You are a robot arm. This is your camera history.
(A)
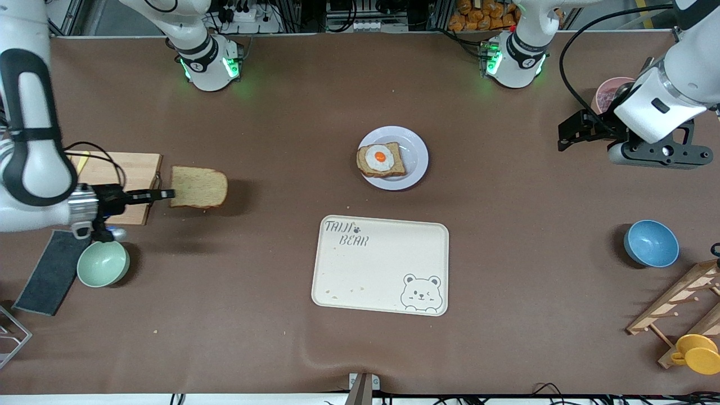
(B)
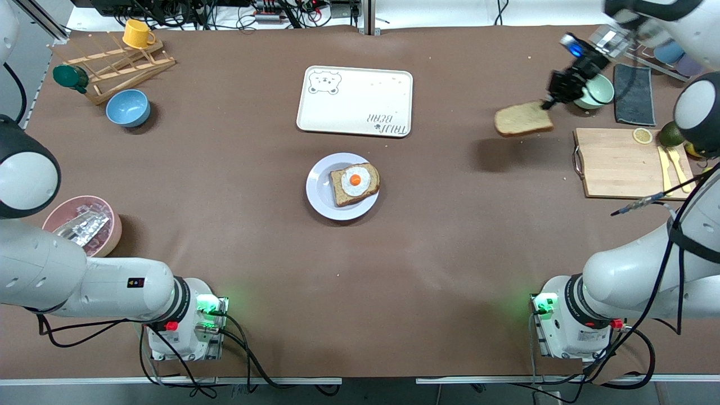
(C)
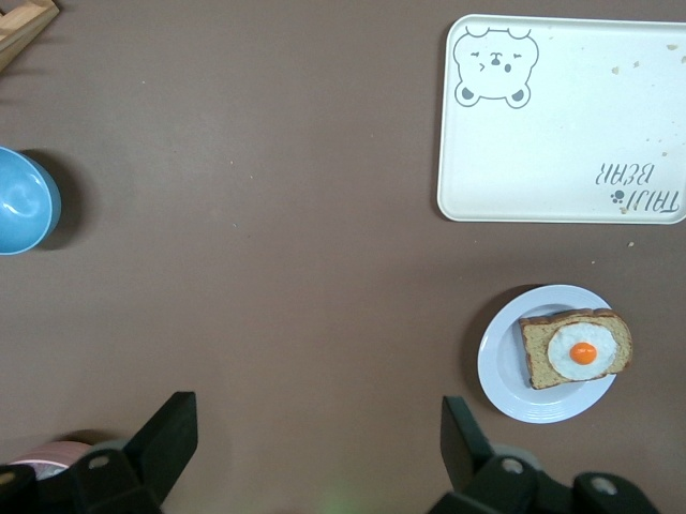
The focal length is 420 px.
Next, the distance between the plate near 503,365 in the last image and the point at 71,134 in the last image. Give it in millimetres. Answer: 687 millimetres.
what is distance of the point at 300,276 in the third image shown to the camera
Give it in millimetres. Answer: 600 millimetres.
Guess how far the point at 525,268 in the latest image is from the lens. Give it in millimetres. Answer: 614 millimetres.
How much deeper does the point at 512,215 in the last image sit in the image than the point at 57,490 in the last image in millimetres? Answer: 493 millimetres.
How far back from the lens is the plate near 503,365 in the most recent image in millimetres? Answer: 622 millimetres.
